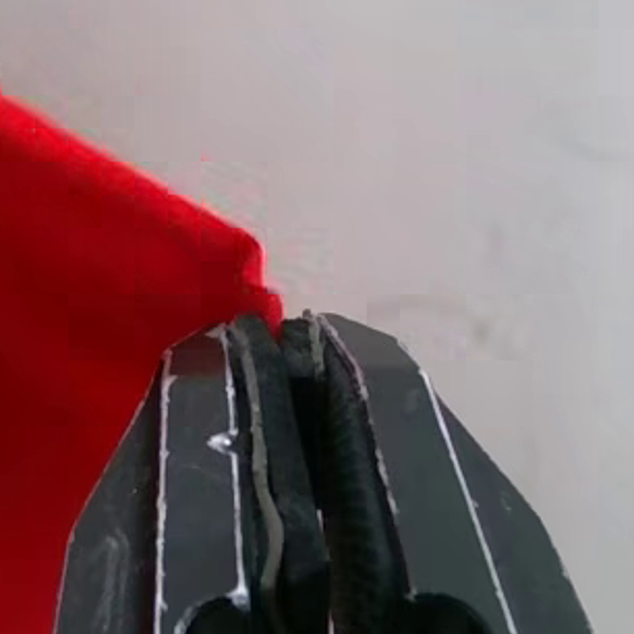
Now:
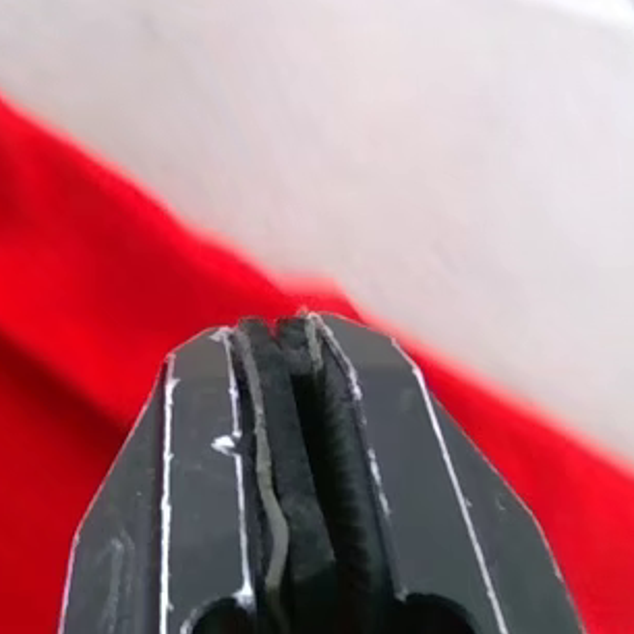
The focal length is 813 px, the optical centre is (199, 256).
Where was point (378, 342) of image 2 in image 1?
on the gripper
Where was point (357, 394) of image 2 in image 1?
on the gripper
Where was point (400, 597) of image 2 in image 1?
on the gripper
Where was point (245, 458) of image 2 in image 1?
on the gripper
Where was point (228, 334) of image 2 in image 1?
on the gripper
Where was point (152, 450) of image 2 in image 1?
on the gripper
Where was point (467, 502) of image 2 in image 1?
on the gripper
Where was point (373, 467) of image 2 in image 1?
on the gripper
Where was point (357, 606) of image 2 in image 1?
on the gripper
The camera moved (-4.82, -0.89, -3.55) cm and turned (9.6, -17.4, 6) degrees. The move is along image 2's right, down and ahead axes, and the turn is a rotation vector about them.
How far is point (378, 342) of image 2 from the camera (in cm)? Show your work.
Match in image 1: it moves with the camera, so can't triangulate
Depth by eye: about 8.0 cm
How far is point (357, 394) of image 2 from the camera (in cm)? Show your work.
Match in image 1: it moves with the camera, so can't triangulate
Depth by eye: about 7.1 cm
